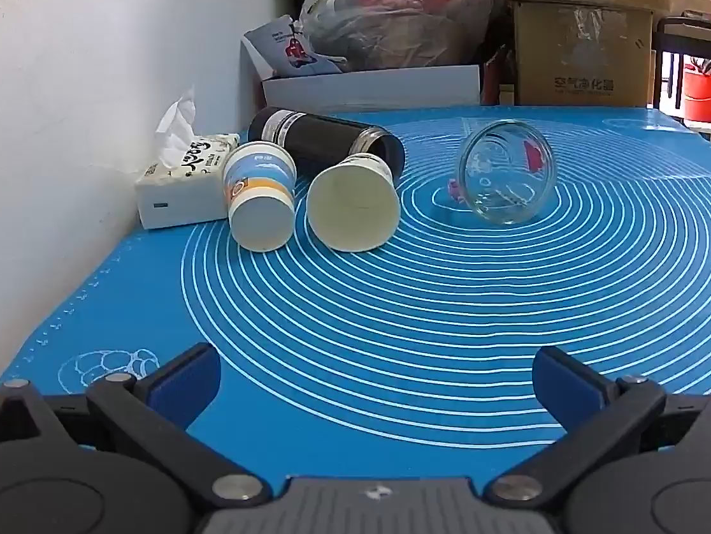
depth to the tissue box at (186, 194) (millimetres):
416
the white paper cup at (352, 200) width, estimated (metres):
0.068
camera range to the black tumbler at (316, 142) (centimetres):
46.0
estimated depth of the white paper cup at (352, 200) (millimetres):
346
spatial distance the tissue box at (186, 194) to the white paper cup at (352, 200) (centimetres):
17.5
